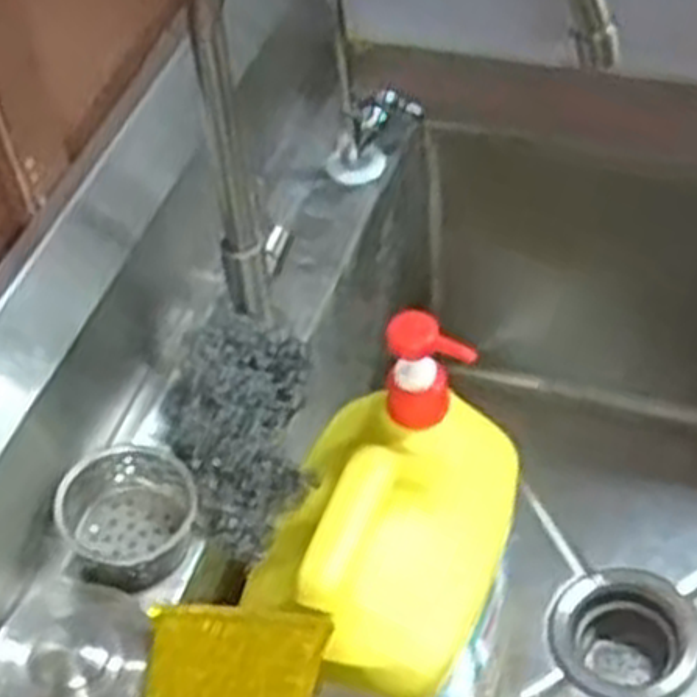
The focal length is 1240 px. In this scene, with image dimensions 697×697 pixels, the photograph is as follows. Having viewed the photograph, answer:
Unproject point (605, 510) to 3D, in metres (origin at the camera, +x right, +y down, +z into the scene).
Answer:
(0.205, 0.129, 0.984)

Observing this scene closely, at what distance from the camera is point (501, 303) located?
1.025m

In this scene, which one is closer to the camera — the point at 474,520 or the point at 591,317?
the point at 474,520

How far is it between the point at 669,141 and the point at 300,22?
0.292 metres

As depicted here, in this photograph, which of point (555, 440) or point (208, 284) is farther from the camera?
point (555, 440)

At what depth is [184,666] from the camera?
23.79 inches

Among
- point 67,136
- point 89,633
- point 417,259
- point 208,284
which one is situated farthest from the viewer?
point 417,259

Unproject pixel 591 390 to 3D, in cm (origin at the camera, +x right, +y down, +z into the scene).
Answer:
(20.8, 3.6, 105.8)

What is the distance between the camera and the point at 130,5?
77.0 centimetres

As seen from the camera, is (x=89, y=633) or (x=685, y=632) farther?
(x=685, y=632)

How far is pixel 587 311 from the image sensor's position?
1.017 meters

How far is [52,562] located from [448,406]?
0.250 m

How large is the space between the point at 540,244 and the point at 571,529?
0.744 ft

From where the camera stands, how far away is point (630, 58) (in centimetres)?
94.4

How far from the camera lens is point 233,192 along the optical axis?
70.3 cm

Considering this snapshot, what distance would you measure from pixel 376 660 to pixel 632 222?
440 millimetres

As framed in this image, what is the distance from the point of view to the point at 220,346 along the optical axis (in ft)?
2.391

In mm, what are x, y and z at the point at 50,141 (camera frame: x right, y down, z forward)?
(-164, -114, 686)

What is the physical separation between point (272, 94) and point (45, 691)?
0.455 m

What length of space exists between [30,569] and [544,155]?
0.473 metres

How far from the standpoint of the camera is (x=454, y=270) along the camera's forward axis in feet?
3.303

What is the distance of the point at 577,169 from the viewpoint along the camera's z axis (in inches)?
36.12

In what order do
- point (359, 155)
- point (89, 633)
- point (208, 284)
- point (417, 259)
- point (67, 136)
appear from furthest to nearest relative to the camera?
point (417, 259), point (359, 155), point (208, 284), point (67, 136), point (89, 633)
